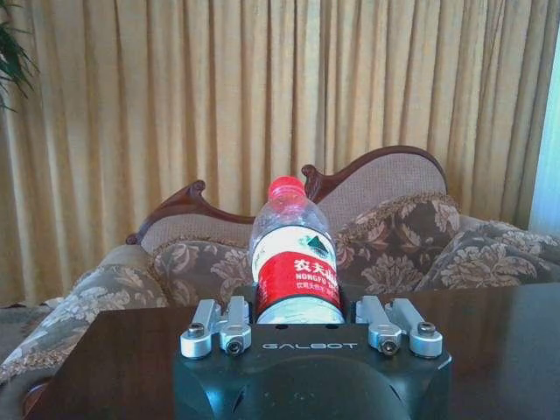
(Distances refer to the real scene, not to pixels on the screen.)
The direct distance between the spot at (259, 94) and the spot at (412, 143) works out to 1.13 m.
Along the camera's viewing axis, the spot at (189, 266) is 1.43 m out.
The spot at (87, 135) is at a depth of 2.04 m.
In this image, the depth of the spot at (52, 321) is roughly 0.92 m.
The distance between the lens and the spot at (412, 143) is 2.44 m.
The actual distance between the spot at (52, 321) and the spot at (189, 266) is close to 0.56 m.
The spot at (259, 94) sits 2.16 m from the camera.
